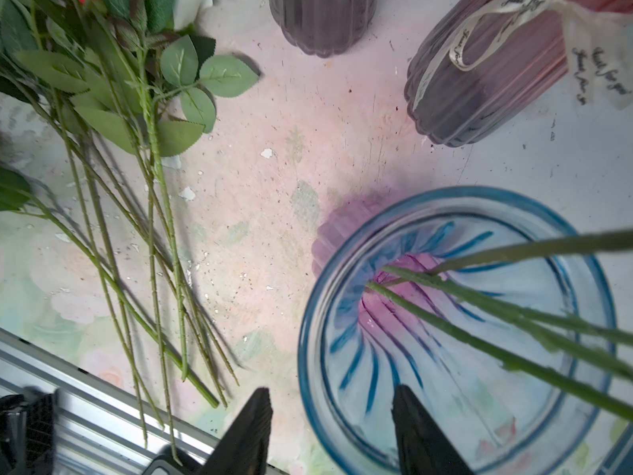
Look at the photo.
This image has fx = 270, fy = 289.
1. what's the side-to-side gap from the fingers to the white ribbon at 604,66
Around 0.125 metres right.
